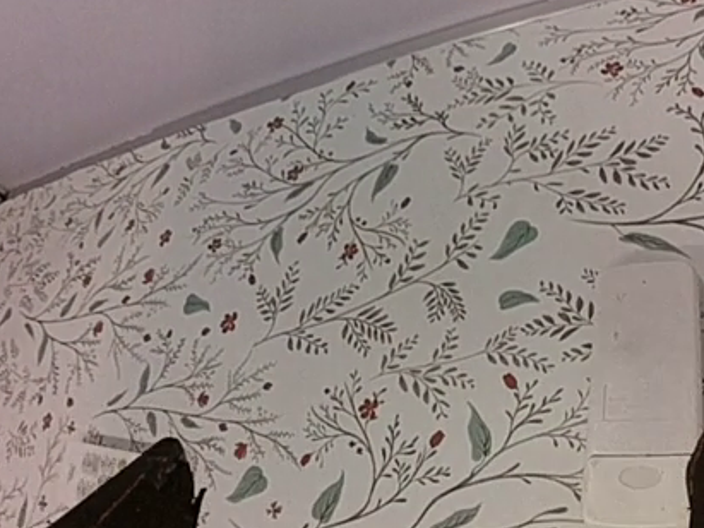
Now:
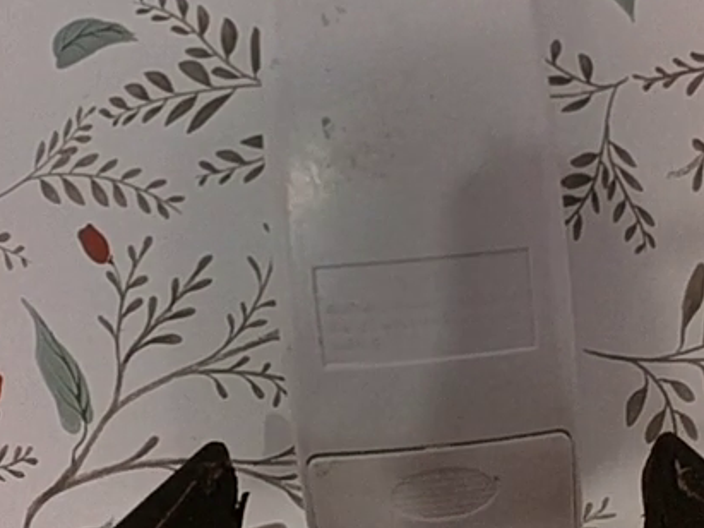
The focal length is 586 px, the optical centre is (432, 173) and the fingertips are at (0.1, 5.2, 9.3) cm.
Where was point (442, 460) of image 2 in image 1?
[641, 462]
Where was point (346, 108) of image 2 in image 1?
[622, 333]
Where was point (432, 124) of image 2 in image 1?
[652, 338]
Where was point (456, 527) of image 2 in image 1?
[642, 493]
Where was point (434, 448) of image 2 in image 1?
[639, 456]
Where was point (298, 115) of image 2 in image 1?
[605, 336]
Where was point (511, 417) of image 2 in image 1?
[671, 447]
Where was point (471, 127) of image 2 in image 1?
[666, 339]
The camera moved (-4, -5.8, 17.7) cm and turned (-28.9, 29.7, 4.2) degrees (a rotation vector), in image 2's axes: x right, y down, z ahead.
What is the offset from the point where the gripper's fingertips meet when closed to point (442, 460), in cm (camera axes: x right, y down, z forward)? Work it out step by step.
In image 1: (641, 462)
Lens distortion: too large to triangulate
Estimated depth ≈ 9.5 cm
Right of the camera ≈ 0.2 cm
Down from the camera ≈ 5.0 cm
Offset = (right, down, depth) - fingertips = (0.2, 5.0, 9.5) - (0.1, 5.2, 9.3) = (0.1, -0.2, 0.2) cm
Between the fingers? yes
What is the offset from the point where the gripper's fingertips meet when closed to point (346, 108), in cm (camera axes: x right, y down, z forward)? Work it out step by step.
In image 1: (622, 333)
Lens distortion: too large to triangulate
Estimated depth ≈ 10.1 cm
Right of the camera = (x - centre x) × depth / focal length = (346 - 432) × 10.1 / 586 = -1.5 cm
Down from the camera = (y - centre y) × depth / focal length = (108 - 173) × 10.1 / 586 = -1.1 cm
Offset = (right, down, depth) - fingertips = (-1.5, -1.1, 10.1) - (0.1, 5.2, 9.3) = (-1.6, -6.3, 0.8) cm
Between the fingers? no
